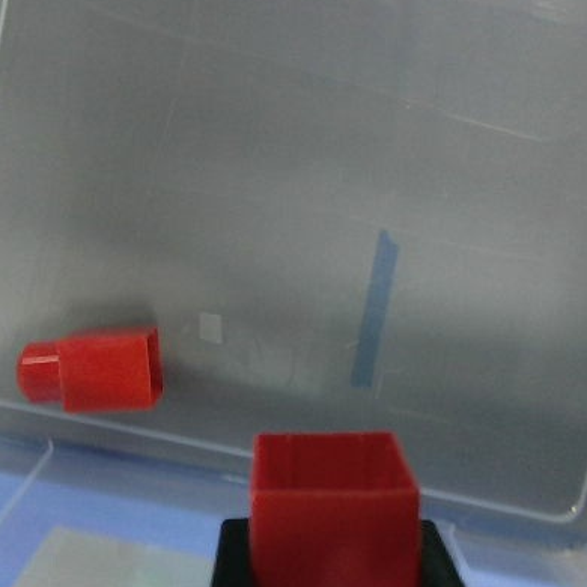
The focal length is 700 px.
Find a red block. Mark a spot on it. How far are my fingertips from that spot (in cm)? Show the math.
Where the fingertips would meet: at (334, 555), depth: about 16.0 cm
Red block: at (334, 498), depth: about 13.5 cm
Ahead = object depth - fingertip depth = 13.5 - 16.0 = -2.5 cm
Right of the fingertips: about -0.2 cm
Down from the fingertips: about -2.0 cm
Straight-line distance = sqrt(ahead^2 + right^2 + down^2) = sqrt((-2.5)^2 + (-0.2)^2 + (-2.0)^2) = 3.2 cm
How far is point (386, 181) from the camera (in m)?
0.316
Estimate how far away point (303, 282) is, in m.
0.320
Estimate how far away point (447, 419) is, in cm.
32.8
